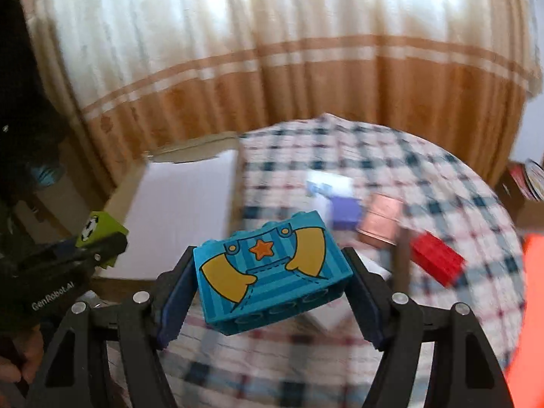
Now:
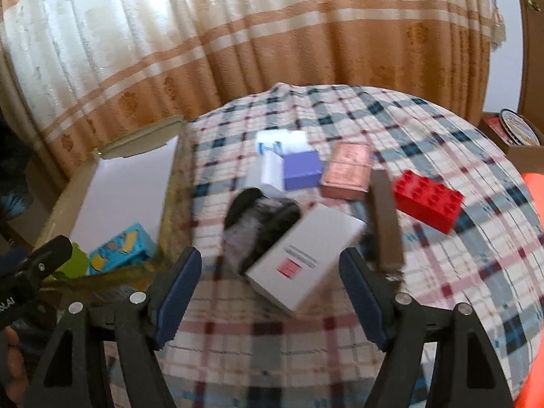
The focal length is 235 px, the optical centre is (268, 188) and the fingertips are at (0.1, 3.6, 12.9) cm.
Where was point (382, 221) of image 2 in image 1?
[399, 268]
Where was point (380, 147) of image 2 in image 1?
[409, 201]
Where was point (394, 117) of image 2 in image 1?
[426, 173]
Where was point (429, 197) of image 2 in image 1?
[439, 257]
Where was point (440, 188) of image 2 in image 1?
[448, 250]
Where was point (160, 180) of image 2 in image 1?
[216, 195]
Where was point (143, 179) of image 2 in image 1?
[195, 189]
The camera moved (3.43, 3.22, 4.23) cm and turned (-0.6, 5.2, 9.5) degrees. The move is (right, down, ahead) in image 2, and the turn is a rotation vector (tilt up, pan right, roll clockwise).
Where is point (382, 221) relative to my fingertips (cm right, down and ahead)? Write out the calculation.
In image 1: (399, 268)
Lens distortion: too large to triangulate
Depth ≈ 14.6 cm
Right of the camera ≈ 7.8 cm
Down from the camera ≈ 2.2 cm
From the fingertips = (right, down, depth) − fingertips = (7.8, 2.2, 14.6) − (0.1, 3.6, 12.9) = (7.7, -1.4, 1.7) cm
If I closed now, would that point be between the fingertips? no
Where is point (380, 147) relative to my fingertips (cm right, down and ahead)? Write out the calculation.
In image 1: (409, 201)
Lens distortion: too large to triangulate
Depth ≈ 24.2 cm
Right of the camera ≈ 12.7 cm
Down from the camera ≈ -4.6 cm
From the fingertips = (right, down, depth) − fingertips = (12.7, -4.6, 24.2) − (0.1, 3.6, 12.9) = (12.6, -8.2, 11.3) cm
If I closed now, would that point be between the fingertips? no
